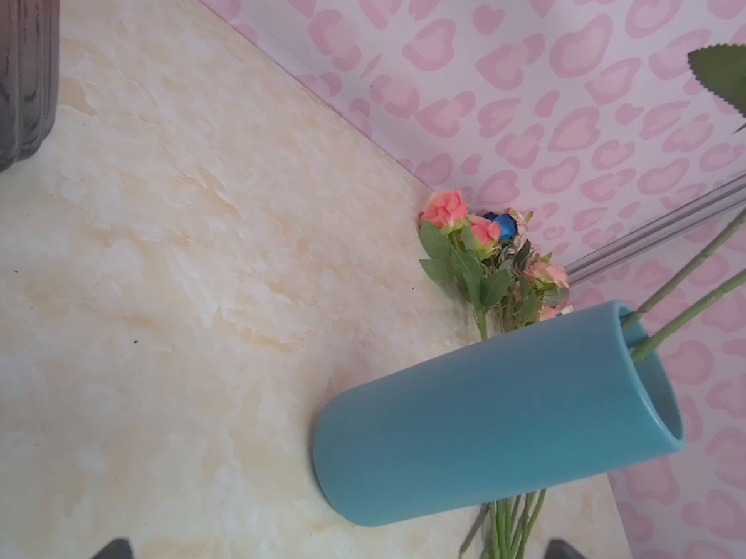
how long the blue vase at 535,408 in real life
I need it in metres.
Around 0.221 m.

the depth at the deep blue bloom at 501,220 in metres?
Around 0.659 m.

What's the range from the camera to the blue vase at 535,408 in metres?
Around 0.209 m.

